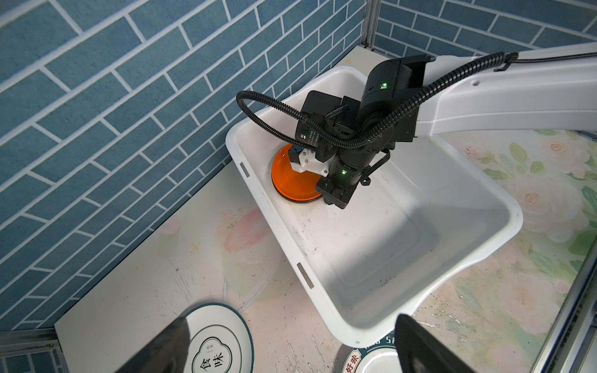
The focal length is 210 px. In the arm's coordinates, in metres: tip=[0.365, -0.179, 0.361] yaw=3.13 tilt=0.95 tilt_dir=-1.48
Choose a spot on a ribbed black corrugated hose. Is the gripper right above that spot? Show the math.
Ribbed black corrugated hose: at (490, 61)
Going straight down, the gripper lands at: (313, 320)
Error right in the picture ≈ 0.178 m
Error up in the picture ≈ 0.191 m
Picture right, in the arm's axes = (cos(yaw), sin(yaw)) = (cos(3.13), sin(3.13)) = (-1.000, 0.012)
Picture up, in the arm's axes = (-sin(yaw), cos(yaw)) = (-0.012, -1.000)
Move = error right × picture right + error up × picture up = 0.178 × (-1.000, 0.012) + 0.191 × (-0.012, -1.000) = (-0.180, -0.189) m
Goal = tip + move = (0.365, -0.179) + (-0.180, -0.189) = (0.185, -0.368) m
Length of the move = √((-0.180)² + (-0.189)²) = 0.261 m
Lined up (within 0.02 m)? 0.261 ≥ 0.02, so no
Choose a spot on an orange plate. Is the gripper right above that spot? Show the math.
Orange plate: at (295, 184)
Going straight down, the gripper lands at: (313, 320)
Error right in the picture ≈ -0.025 m
Error up in the picture ≈ 0.266 m
Picture right, in the arm's axes = (cos(yaw), sin(yaw)) = (cos(3.13), sin(3.13)) = (-1.000, 0.012)
Picture up, in the arm's axes = (-sin(yaw), cos(yaw)) = (-0.012, -1.000)
Move = error right × picture right + error up × picture up = -0.025 × (-1.000, 0.012) + 0.266 × (-0.012, -1.000) = (0.022, -0.266) m
Goal = tip + move = (0.365, -0.179) + (0.022, -0.266) = (0.387, -0.445) m
Length of the move = √(0.022² + (-0.266)²) = 0.267 m
Lined up (within 0.02 m)? 0.267 ≥ 0.02, so no
